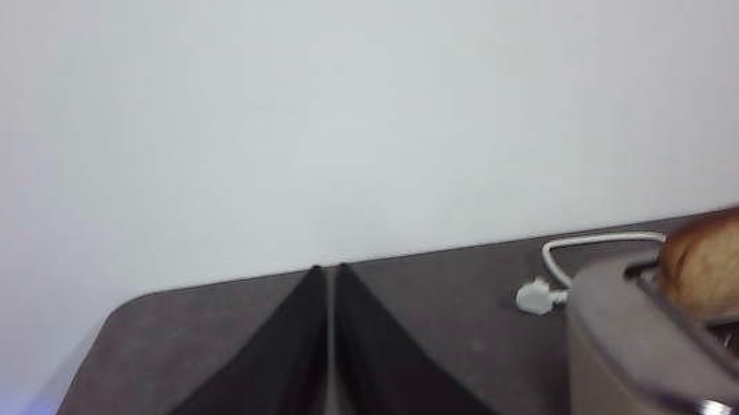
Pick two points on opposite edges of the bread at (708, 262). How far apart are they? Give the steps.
Actual size ≈ 6.4 cm
Opposite edges: (708, 214), (708, 318)
Apparent size = 318 - 214 = 104 px
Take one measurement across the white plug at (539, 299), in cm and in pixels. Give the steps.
Actual size ≈ 3.7 cm
Opposite edges: (533, 313), (548, 283)
Apparent size = sqrt((548 - 533)^2 + (313 - 283)^2) = 34 px
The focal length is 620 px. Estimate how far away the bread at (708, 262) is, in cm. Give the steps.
Distance from the camera = focal length * actual size / apparent size = 620 * 6.4 / 104 = 38.2 cm
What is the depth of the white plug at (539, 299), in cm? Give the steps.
Distance from the camera = focal length * actual size / apparent size = 620 * 3.7 / 34 = 67.5 cm
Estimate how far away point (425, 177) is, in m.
0.808
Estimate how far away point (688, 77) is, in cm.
78.9
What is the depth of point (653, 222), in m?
0.828
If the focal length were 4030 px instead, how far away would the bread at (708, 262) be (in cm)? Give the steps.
Distance from the camera = focal length * actual size / apparent size = 4030 * 6.4 / 104 = 248.0 cm
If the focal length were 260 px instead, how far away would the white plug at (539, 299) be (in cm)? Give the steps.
Distance from the camera = focal length * actual size / apparent size = 260 * 3.7 / 34 = 28.3 cm
